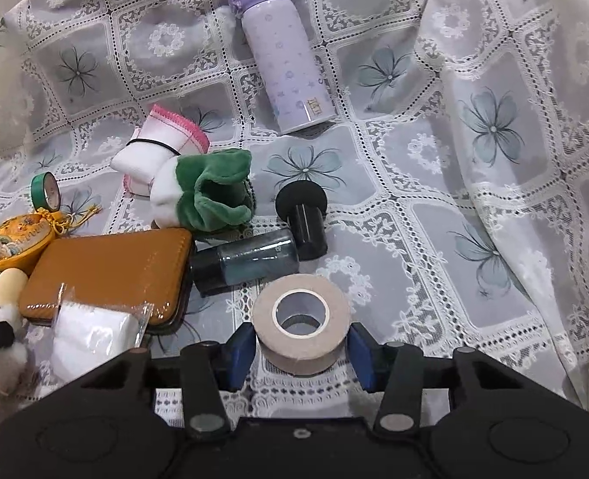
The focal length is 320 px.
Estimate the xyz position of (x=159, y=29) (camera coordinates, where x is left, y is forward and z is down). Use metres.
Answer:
(0.159, 0.299, -0.246)

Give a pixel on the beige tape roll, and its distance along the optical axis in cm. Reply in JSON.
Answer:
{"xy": [300, 325], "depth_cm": 14.8}

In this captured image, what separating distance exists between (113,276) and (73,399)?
6.46 inches

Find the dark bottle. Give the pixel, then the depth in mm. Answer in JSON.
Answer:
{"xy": [248, 262], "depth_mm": 204}

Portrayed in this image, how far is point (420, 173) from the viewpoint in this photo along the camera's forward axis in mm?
275

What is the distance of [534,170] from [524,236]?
0.05 meters

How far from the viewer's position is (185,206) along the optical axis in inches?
8.57

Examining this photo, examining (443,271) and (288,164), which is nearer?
(443,271)

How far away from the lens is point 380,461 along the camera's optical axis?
45 millimetres

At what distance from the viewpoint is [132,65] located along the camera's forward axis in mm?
305

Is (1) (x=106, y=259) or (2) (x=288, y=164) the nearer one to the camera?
(1) (x=106, y=259)

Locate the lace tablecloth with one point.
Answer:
(491, 225)

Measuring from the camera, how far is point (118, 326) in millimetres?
151

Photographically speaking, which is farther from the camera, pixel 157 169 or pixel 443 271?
pixel 157 169

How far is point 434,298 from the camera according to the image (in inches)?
7.04

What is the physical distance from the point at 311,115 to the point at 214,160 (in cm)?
13.3

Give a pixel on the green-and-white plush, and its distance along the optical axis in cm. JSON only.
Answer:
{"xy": [205, 190], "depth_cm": 21.7}

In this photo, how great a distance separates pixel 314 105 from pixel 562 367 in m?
0.31

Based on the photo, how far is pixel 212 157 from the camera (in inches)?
8.72

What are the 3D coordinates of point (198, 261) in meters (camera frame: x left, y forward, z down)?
(0.061, 0.199, 0.013)

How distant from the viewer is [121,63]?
0.30 metres
